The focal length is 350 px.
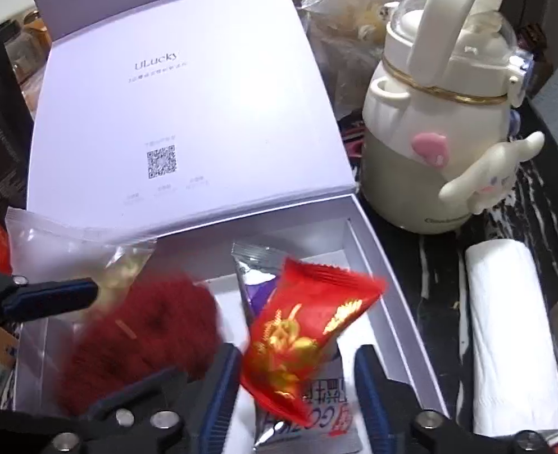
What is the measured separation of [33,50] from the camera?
12.93 inches

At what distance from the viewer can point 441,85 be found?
6.06 inches

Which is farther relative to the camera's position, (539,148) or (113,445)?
(539,148)

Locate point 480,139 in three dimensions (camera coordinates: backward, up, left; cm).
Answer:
(-16.4, 5.1, -11.0)

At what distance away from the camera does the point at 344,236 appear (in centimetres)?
22.6

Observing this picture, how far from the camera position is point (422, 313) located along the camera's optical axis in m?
0.208

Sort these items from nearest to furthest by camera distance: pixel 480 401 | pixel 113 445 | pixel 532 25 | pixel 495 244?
pixel 113 445
pixel 480 401
pixel 495 244
pixel 532 25

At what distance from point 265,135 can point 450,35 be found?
122 millimetres

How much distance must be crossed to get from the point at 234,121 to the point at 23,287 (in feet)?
0.508

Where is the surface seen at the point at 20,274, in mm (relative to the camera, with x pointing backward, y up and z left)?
(-151, -22, 143)

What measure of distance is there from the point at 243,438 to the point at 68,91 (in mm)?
279

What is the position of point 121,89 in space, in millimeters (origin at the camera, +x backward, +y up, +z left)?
(-222, 103, 116)

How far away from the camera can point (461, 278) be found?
22.0cm

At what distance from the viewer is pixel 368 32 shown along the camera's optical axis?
0.263m

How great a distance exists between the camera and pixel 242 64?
22.4 cm

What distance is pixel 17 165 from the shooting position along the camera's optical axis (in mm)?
257

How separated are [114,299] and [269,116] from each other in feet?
0.484

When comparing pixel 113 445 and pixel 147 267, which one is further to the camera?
pixel 147 267

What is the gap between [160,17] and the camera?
242 mm

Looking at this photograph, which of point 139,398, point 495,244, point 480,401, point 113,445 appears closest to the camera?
point 113,445

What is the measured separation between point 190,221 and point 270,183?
0.051 m

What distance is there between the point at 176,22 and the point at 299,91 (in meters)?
0.127
